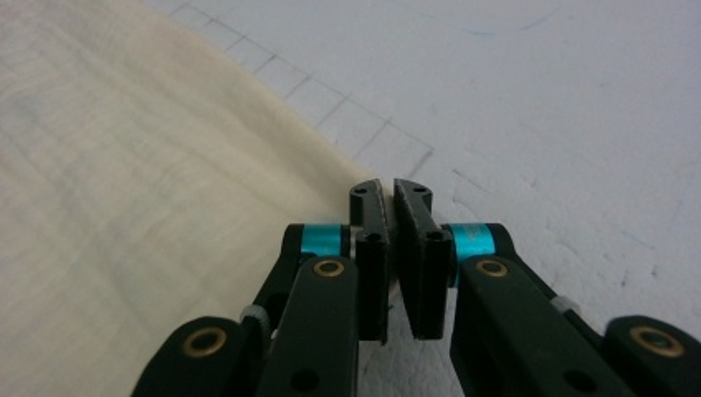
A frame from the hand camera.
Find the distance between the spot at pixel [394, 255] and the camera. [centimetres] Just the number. 9.4
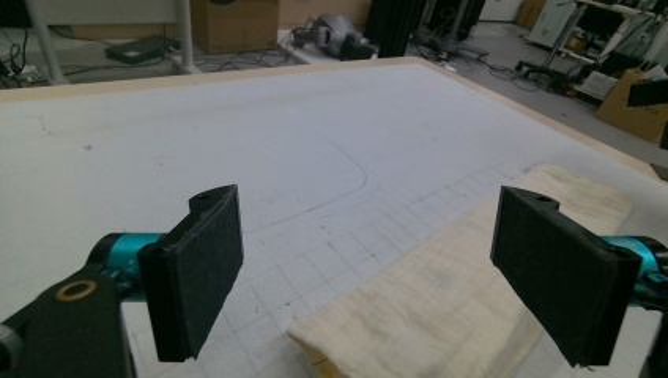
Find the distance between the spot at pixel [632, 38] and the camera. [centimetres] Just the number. 293.9
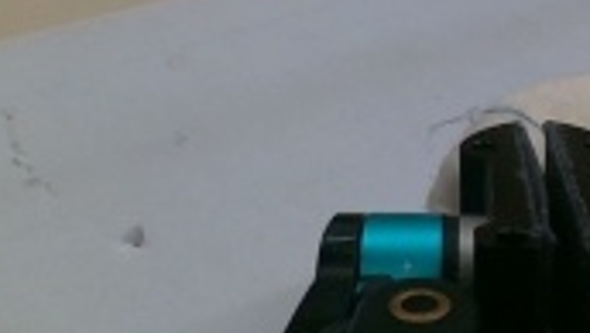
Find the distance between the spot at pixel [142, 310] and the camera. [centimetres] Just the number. 18.7
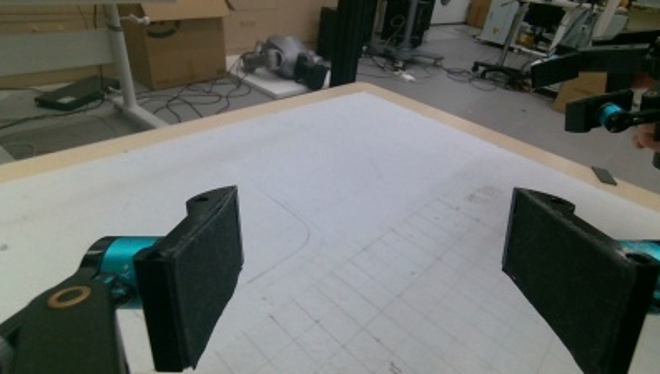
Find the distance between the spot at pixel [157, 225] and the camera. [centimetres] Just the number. 29.7
